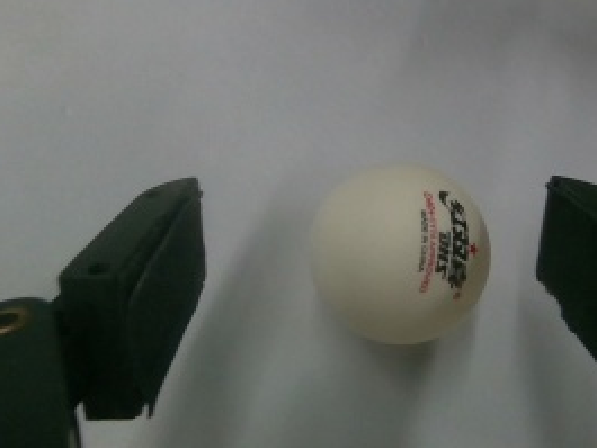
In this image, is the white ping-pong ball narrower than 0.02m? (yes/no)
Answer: no
